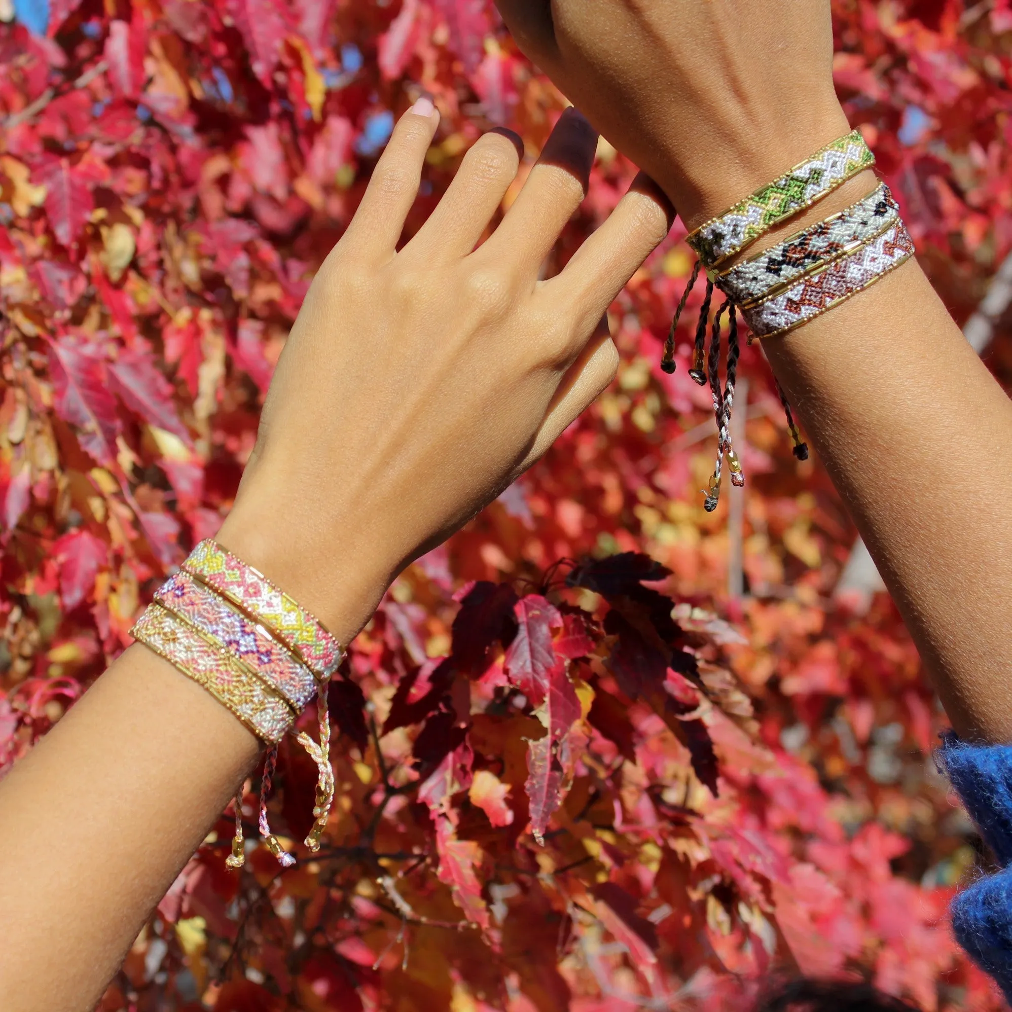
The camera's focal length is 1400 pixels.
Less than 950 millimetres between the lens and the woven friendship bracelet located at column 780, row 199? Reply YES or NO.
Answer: YES.
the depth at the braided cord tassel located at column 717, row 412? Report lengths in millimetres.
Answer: 490 millimetres.
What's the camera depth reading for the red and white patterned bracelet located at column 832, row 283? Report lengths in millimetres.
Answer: 419 millimetres.
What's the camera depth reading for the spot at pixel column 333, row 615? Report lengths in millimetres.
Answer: 409 millimetres.
